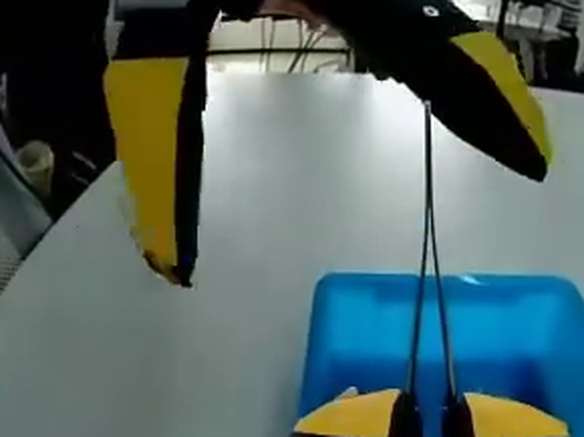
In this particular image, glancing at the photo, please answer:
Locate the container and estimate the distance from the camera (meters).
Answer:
[574,355], 0.150 meters

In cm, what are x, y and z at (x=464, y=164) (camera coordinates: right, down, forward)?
(17.0, -5.5, 39.6)

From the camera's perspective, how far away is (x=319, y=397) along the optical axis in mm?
161

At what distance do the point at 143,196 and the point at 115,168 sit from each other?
0.38 metres

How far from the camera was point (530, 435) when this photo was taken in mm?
74

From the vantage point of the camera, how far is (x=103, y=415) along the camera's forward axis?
189 millimetres

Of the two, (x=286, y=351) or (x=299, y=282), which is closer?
(x=286, y=351)

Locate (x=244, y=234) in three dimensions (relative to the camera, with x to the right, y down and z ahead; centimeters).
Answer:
(-3.6, 1.2, 31.8)

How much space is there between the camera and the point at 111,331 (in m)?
0.24

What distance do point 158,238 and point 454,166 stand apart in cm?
35.7

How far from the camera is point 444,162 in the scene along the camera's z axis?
0.40 metres

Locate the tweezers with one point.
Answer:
(429, 184)

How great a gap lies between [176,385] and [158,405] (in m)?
0.02

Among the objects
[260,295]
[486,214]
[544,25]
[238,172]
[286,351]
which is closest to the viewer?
[286,351]

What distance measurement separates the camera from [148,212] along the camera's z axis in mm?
97

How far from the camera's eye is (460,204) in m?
0.33

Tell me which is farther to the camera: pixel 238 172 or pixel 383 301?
pixel 238 172

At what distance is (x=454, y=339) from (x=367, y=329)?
0.142 ft

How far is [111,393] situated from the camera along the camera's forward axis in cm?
20.1
